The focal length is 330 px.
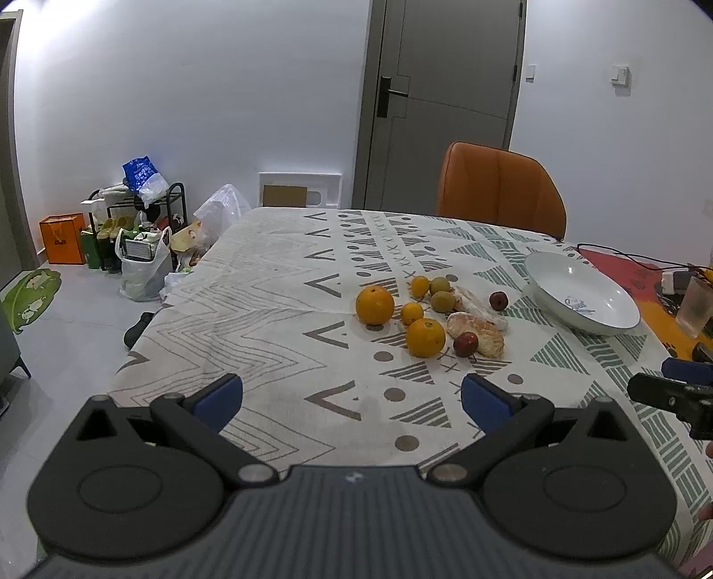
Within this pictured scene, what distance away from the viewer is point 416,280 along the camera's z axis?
40.1 cm

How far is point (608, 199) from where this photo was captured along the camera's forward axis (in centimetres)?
96.4

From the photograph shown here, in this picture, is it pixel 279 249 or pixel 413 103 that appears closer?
pixel 279 249

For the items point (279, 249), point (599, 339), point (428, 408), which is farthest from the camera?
point (279, 249)

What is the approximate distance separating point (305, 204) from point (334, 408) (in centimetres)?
167.0

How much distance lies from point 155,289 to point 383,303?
5.334 ft

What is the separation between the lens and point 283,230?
21.25 inches

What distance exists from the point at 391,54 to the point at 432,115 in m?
0.416

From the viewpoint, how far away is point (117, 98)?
1.338m

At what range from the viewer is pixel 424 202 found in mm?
1851

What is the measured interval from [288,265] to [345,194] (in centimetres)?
147.4

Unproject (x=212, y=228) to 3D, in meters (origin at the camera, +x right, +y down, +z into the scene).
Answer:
(-0.749, -0.366, 1.624)

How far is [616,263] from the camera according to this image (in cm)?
63.8

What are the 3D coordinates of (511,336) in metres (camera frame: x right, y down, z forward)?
(0.182, 0.045, 0.353)

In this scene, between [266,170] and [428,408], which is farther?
[266,170]

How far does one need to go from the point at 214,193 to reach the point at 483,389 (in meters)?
1.770

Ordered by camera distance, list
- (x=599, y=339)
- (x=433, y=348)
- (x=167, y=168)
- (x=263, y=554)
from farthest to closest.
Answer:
(x=167, y=168) > (x=599, y=339) > (x=433, y=348) > (x=263, y=554)

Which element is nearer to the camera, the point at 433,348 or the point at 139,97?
the point at 433,348

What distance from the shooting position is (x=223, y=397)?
0.372 ft

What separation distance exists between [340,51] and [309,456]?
1817 mm

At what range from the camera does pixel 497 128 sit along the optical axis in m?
1.621

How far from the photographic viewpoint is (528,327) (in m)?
0.368

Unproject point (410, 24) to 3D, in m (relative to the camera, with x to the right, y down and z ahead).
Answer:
(0.299, -1.447, 1.297)
